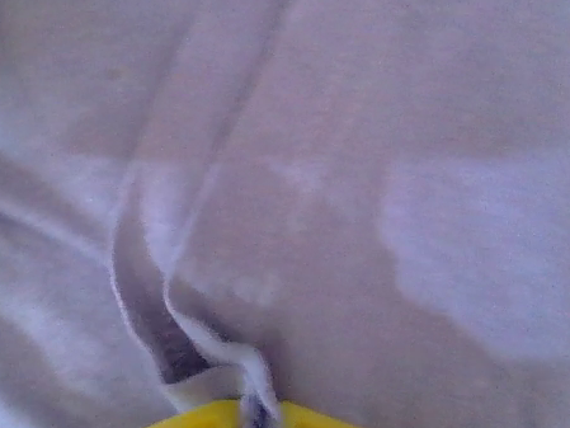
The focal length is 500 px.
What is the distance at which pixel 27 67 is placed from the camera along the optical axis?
0.109 metres

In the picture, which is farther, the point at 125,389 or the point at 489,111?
the point at 489,111

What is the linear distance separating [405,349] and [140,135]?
7.3 cm

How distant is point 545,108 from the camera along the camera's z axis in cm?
12.2

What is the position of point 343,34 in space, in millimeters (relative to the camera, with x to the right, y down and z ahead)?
(13, -41, 119)

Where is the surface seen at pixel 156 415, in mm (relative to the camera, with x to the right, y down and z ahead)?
(-26, 41, 98)

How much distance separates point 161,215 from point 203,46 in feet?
0.138

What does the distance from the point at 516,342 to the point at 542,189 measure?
0.115 feet

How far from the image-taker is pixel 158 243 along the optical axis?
98 millimetres

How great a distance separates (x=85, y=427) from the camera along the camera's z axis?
96mm

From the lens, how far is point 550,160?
11.9cm

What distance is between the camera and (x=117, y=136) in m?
0.108

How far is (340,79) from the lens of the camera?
0.115m

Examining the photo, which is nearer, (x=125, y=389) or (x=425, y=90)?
(x=125, y=389)

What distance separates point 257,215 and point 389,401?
4.7cm

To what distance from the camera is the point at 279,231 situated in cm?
10.3

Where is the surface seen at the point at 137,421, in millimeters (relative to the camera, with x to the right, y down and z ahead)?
(-30, 42, 97)

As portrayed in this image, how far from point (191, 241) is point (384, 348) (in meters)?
0.046

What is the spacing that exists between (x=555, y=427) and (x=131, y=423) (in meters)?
0.090

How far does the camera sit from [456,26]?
123 millimetres
